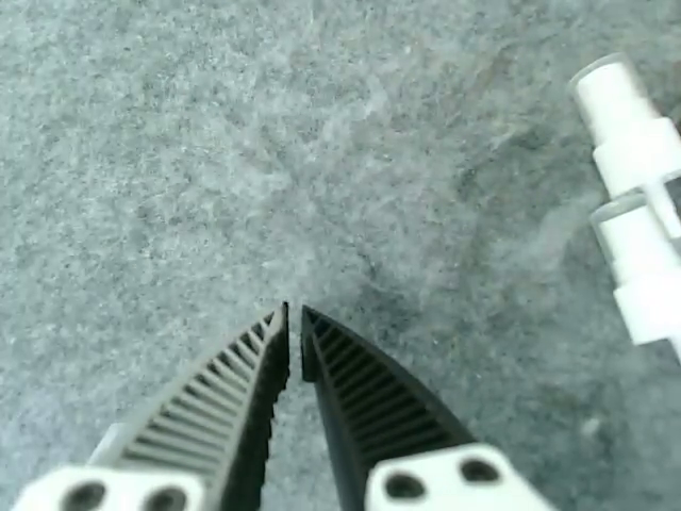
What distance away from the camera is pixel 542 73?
15.3 centimetres

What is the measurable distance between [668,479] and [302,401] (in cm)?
10.1

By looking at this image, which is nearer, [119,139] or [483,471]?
[483,471]

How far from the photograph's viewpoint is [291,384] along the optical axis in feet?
0.467

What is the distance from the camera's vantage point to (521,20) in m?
0.157

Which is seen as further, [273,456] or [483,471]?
[273,456]

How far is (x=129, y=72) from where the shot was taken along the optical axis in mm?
167

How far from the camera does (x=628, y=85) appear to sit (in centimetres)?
13.9

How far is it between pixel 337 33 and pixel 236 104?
0.137ft

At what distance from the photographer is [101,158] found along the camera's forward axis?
0.162 m

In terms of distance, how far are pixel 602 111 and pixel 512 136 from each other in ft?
0.083

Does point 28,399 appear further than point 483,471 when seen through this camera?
Yes

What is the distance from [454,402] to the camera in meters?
0.136

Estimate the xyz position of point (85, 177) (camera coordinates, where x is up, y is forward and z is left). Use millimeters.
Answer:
(28, 161, 85)

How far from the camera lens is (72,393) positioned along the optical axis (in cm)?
14.8

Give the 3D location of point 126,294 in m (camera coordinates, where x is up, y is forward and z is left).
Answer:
(-0.011, 0.152, 0.067)

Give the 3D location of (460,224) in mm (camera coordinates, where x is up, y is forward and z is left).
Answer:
(11, 146, -37)

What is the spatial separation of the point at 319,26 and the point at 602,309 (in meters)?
0.127

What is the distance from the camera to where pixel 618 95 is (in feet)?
0.455

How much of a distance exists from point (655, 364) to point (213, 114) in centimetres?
15.3

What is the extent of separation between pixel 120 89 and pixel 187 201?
0.049m
